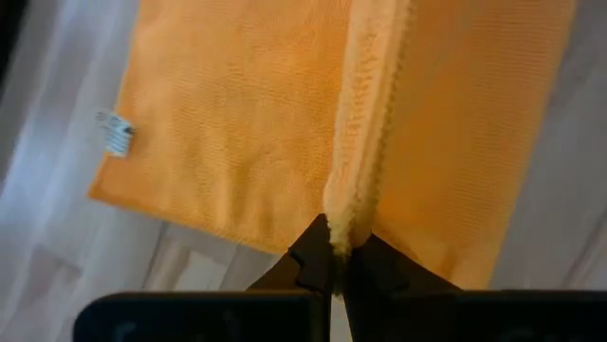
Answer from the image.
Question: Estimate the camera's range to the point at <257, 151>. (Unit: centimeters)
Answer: 17.0 centimetres

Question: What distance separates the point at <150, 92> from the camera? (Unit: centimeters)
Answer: 18.3 centimetres

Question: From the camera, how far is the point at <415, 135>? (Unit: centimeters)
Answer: 14.3 centimetres

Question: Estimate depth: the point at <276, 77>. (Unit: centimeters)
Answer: 16.6 centimetres

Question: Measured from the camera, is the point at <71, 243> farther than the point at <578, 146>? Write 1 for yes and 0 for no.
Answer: 1

